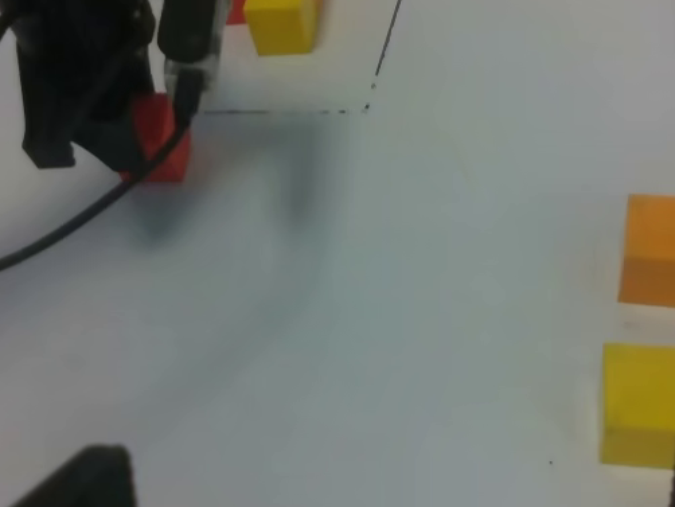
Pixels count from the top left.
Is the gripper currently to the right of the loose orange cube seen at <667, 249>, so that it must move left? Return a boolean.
false

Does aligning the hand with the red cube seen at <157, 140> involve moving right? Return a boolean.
false

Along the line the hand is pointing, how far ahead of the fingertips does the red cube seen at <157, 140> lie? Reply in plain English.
The fingertips would draw even with the red cube seen at <157, 140> after a forward move of 35.5 cm.

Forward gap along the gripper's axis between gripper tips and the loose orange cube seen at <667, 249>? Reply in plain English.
Along the tool axis, the loose orange cube seen at <667, 249> sits beyond the tool tip by 26.6 cm.

